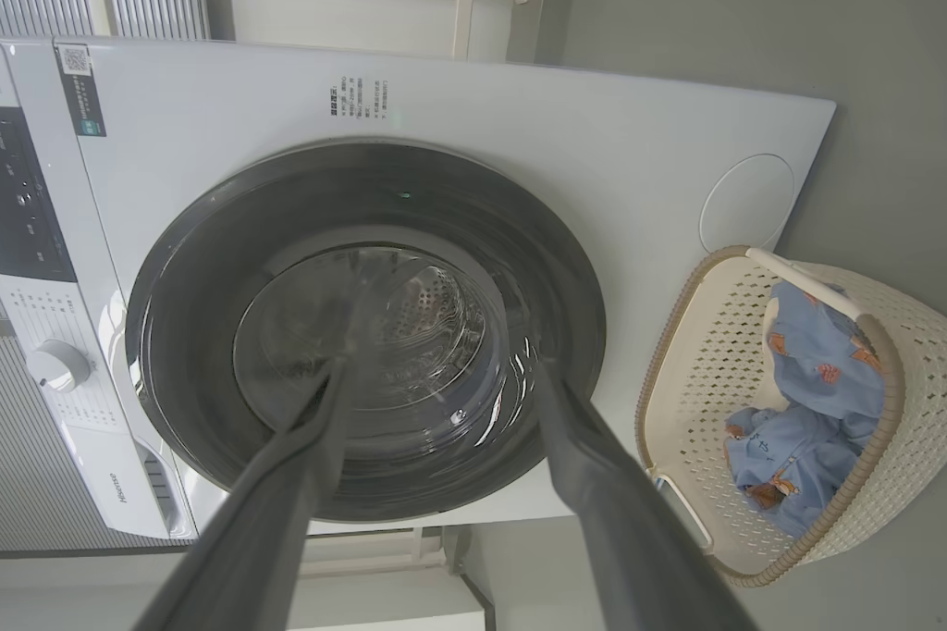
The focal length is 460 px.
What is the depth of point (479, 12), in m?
1.14
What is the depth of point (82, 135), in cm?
36.4
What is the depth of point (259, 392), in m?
0.52
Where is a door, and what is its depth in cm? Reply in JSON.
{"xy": [211, 243], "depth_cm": 37.6}
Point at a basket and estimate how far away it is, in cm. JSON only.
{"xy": [941, 364], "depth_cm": 30.3}
